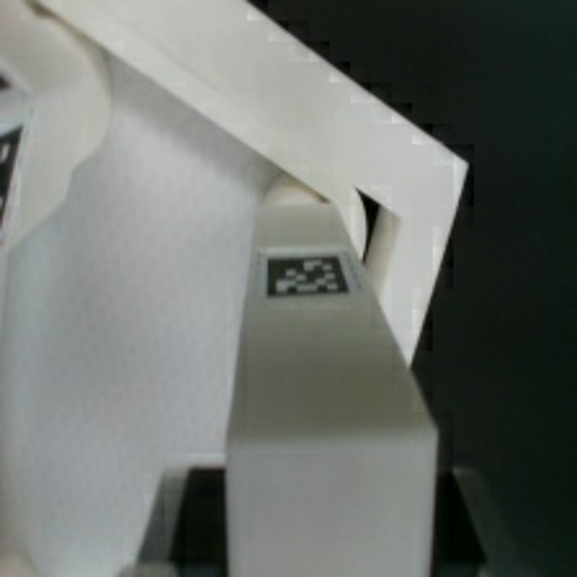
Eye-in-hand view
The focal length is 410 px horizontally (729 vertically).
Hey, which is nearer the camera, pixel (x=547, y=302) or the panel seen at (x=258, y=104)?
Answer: panel seen at (x=258, y=104)
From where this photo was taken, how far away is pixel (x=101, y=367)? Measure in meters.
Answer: 0.199
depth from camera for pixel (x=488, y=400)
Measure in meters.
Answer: 0.213
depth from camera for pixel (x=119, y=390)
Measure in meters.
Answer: 0.202
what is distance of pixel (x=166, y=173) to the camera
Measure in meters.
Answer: 0.183
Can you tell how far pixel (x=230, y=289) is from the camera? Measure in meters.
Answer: 0.194
